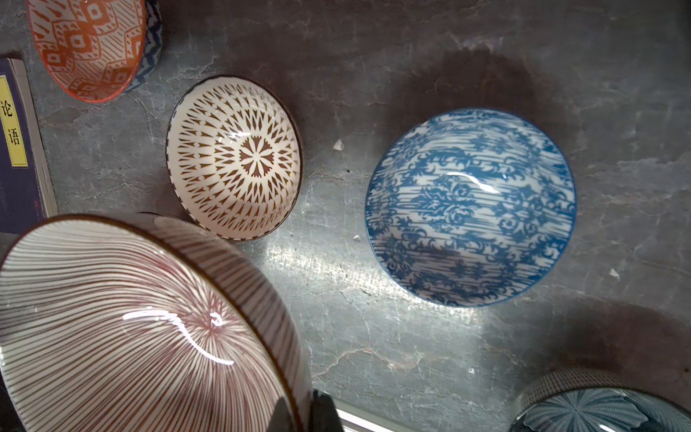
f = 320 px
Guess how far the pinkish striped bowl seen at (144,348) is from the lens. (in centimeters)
roughly 13.1 cm
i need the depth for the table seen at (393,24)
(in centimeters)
roughly 24.9 cm
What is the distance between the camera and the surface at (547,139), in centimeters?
roughly 19.8 cm
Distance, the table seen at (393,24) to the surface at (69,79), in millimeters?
roughly 272 mm
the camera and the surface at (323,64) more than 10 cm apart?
yes
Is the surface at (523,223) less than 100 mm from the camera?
no
